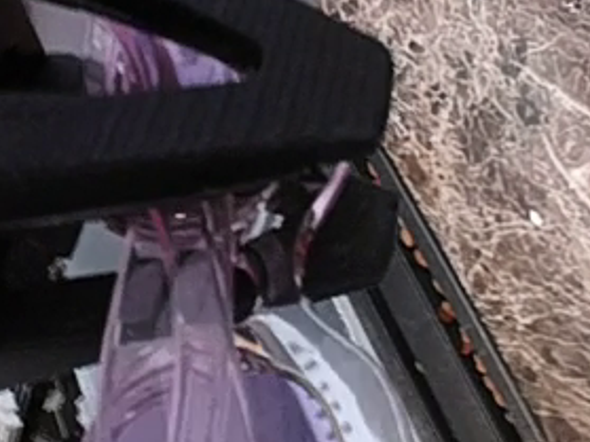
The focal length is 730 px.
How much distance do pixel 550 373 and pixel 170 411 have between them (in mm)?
174

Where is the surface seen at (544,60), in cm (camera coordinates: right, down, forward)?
(7.5, -4.6, 20.3)

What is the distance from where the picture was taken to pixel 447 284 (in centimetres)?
25.4

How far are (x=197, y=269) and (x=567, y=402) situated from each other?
17.2cm

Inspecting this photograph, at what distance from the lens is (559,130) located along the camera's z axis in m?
0.20

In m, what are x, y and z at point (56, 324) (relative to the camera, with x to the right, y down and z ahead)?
(-0.036, 0.016, 0.106)

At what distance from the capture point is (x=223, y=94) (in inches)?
3.04

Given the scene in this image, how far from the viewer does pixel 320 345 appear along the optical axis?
320 mm

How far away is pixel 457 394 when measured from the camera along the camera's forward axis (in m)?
0.26

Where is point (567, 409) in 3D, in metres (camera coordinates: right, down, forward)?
(0.085, 0.061, 0.215)

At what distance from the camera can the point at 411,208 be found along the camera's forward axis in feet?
0.87

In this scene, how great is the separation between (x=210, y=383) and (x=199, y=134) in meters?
0.03

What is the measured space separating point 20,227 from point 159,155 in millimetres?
19

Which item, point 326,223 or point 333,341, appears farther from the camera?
point 333,341

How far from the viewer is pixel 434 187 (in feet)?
0.82

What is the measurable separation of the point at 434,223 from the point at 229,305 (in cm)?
18.2

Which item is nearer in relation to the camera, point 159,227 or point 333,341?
point 159,227

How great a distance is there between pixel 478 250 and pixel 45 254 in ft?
0.52

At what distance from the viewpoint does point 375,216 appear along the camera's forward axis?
4.19 inches

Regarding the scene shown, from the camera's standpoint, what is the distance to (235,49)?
0.275 feet

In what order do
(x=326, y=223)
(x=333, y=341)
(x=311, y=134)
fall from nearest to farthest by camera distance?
(x=311, y=134) → (x=326, y=223) → (x=333, y=341)

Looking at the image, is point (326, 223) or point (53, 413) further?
point (53, 413)

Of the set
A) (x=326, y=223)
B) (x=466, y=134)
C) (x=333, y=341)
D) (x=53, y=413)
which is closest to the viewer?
(x=326, y=223)
